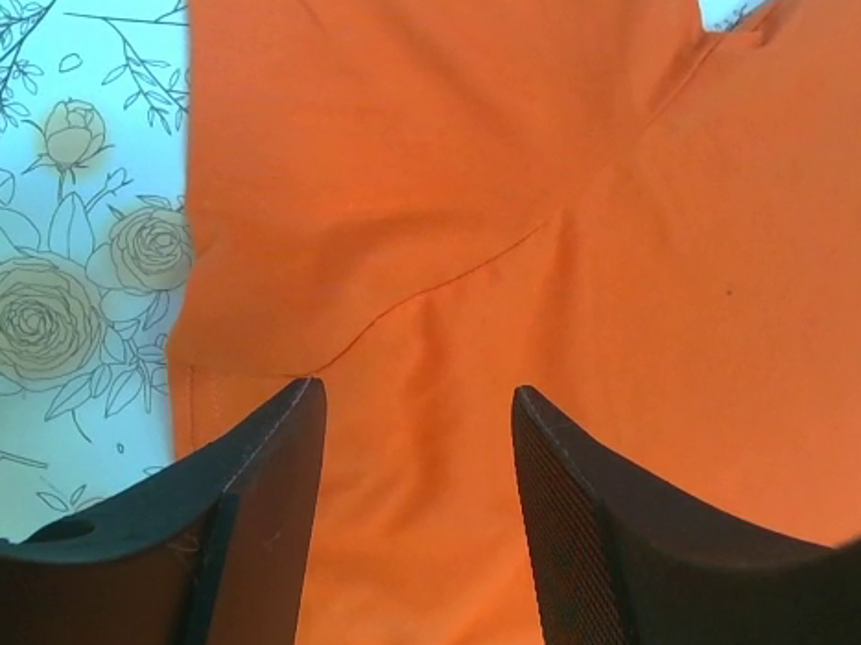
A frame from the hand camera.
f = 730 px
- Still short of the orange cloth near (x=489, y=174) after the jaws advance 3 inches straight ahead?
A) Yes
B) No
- A
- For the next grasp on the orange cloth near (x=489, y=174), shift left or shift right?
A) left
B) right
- B
